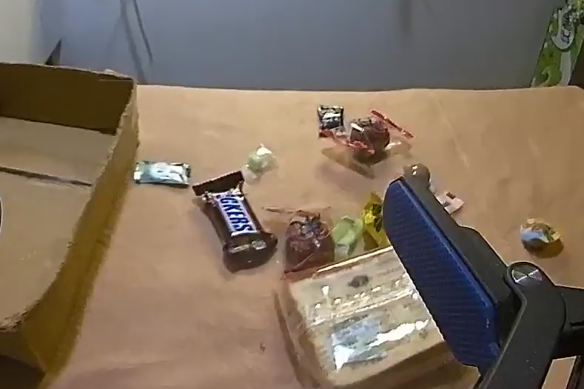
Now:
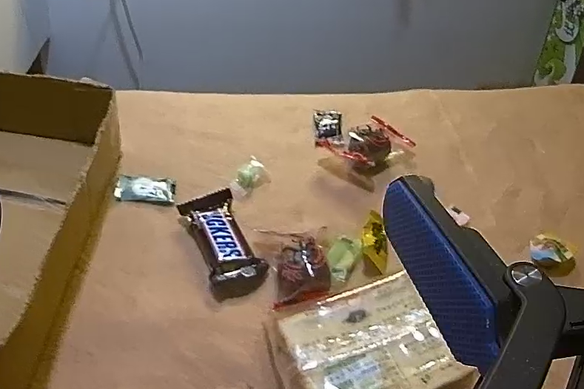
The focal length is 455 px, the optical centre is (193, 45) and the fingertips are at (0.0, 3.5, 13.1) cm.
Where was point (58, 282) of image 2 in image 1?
[83, 254]
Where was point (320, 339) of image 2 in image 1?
[327, 300]
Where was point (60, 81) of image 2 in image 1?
[84, 73]
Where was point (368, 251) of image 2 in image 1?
[369, 228]
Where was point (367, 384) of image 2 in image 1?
[370, 341]
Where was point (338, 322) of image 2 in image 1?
[343, 285]
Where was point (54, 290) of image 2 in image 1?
[79, 260]
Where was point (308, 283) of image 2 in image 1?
[314, 253]
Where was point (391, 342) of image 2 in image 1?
[391, 303]
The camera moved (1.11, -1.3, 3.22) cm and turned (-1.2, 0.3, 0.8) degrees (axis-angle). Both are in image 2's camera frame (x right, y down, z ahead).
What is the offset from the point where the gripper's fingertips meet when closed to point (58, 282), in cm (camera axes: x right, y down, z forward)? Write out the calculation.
Match in image 1: (83, 254)
Lens distortion: too large to triangulate
Estimated depth ≈ 23.2 cm
Right of the camera ≈ -7.9 cm
Down from the camera ≈ 13.9 cm
From the fingertips = (right, down, depth) - fingertips = (-7.9, 13.9, 23.2) - (0.0, 3.5, 13.1) = (-7.9, 10.4, 10.1) cm
Between the fingers? no
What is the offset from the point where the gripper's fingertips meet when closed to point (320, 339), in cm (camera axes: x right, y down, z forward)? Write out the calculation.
Match in image 1: (327, 300)
Lens distortion: too large to triangulate
Estimated depth ≈ 19.3 cm
Right of the camera ≈ 6.6 cm
Down from the camera ≈ 15.2 cm
From the fingertips = (right, down, depth) - fingertips = (6.6, 15.2, 19.3) - (0.0, 3.5, 13.1) = (6.6, 11.7, 6.2) cm
Between the fingers? no
